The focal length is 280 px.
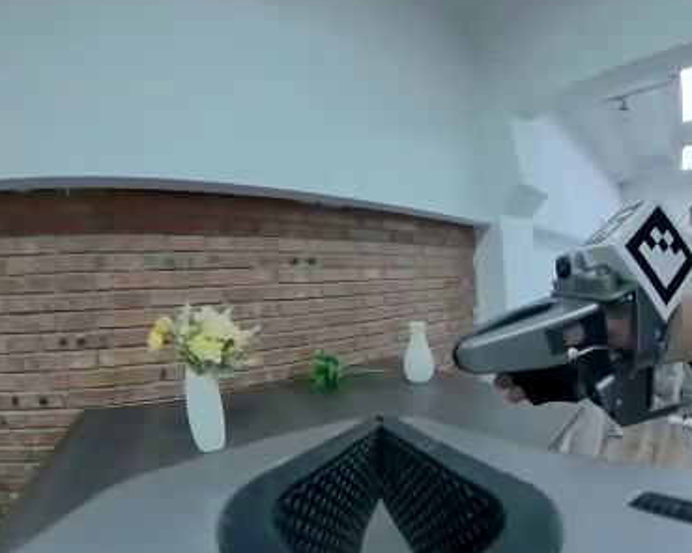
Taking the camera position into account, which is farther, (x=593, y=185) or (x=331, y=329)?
(x=593, y=185)

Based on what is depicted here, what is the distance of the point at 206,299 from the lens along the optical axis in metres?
0.907

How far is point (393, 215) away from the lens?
4.313 ft

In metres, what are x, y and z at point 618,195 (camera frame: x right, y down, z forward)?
(4.995, -1.589, 3.747)

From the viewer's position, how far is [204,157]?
31.61 inches

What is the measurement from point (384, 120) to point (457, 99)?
0.672 m

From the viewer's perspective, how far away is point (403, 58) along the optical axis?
4.103 ft

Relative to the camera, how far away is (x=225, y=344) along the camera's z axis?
567mm

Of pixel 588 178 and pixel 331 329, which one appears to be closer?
pixel 331 329

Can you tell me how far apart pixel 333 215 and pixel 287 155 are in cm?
31.8

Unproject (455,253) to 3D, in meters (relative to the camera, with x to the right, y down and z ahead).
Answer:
(0.621, -0.137, 1.527)

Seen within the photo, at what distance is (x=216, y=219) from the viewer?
3.073 feet

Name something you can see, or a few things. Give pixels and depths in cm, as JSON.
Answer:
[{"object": "vase", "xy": [204, 411], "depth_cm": 55.0}]

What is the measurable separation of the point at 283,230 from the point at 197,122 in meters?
0.471

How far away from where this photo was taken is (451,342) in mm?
1467

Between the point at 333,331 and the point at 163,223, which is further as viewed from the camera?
the point at 333,331

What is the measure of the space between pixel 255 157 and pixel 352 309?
2.249ft

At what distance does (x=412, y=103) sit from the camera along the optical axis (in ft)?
4.117
